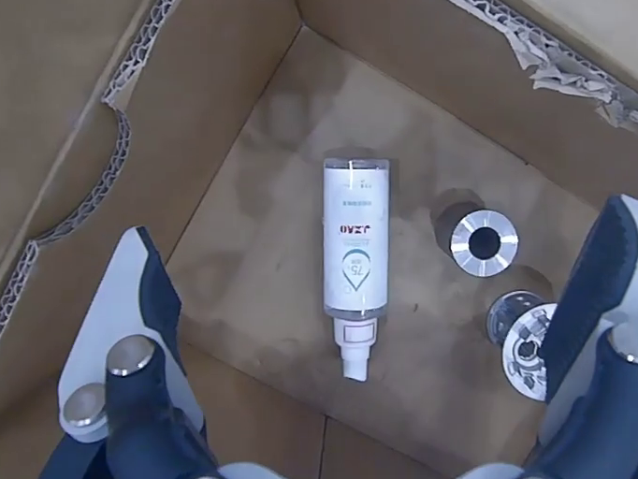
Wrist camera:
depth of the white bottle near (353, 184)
Around 10.4 inches.
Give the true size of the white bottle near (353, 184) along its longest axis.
Around 5.3 inches.
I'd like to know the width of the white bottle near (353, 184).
Around 1.5 inches.
